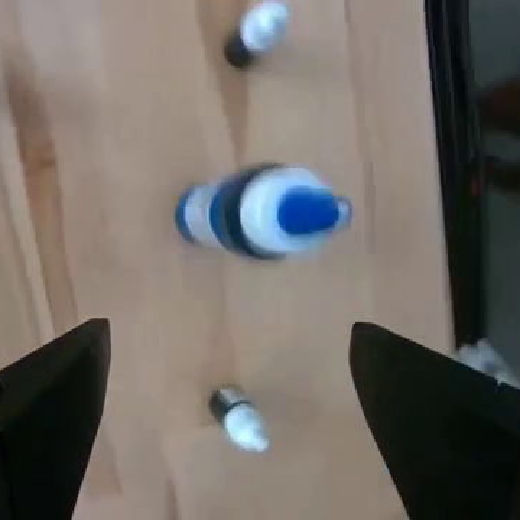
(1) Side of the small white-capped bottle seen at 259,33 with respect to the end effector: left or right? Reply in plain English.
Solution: Measured against the claw, the small white-capped bottle seen at 259,33 lies right.
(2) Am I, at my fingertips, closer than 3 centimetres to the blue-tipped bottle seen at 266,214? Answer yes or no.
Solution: No
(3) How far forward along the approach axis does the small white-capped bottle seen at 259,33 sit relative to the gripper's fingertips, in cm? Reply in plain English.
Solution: The approach-axis offset between the TCP and the small white-capped bottle seen at 259,33 is 12.1 centimetres.
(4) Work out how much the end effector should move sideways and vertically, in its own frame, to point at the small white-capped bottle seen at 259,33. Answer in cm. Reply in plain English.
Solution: In the tool frame, pointing the fingers straight at the small white-capped bottle seen at 259,33 calls for a shift of 1.5 centimetres right and 8.0 centimetres up.
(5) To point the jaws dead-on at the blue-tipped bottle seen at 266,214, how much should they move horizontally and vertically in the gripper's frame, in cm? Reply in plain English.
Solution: Aligning the claw with the blue-tipped bottle seen at 266,214 in the gripper's own frame takes 1.1 centimetres right and 2.1 centimetres up.
